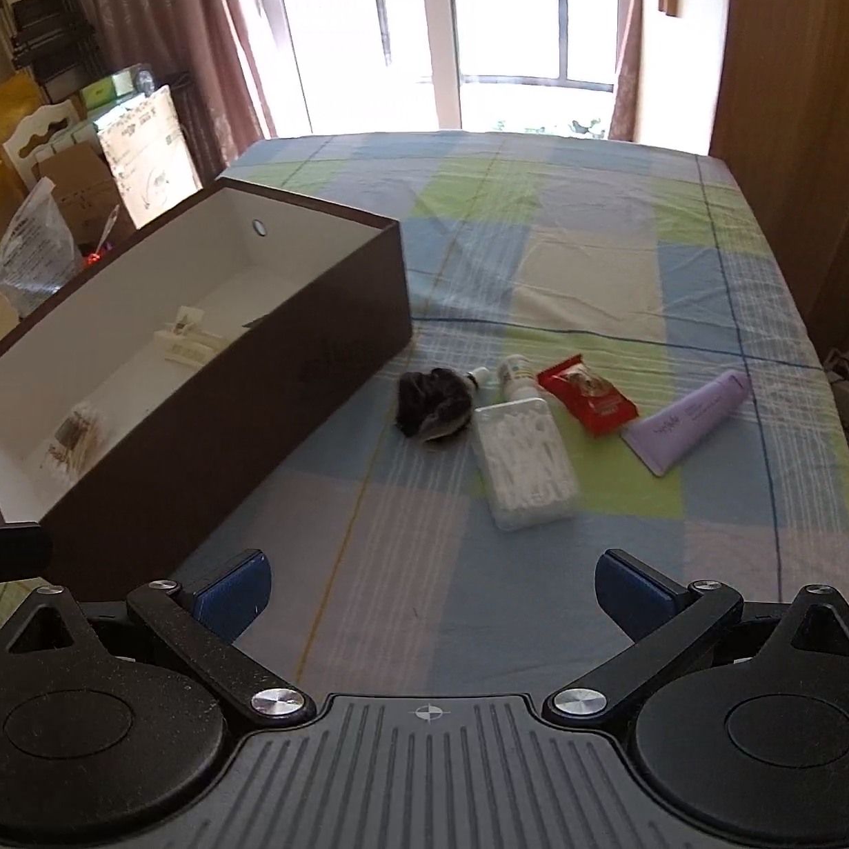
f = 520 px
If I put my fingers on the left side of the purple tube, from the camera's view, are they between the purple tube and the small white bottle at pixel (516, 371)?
yes
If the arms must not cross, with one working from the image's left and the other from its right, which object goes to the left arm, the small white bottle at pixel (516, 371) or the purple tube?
the small white bottle
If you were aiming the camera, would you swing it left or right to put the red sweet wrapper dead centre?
right
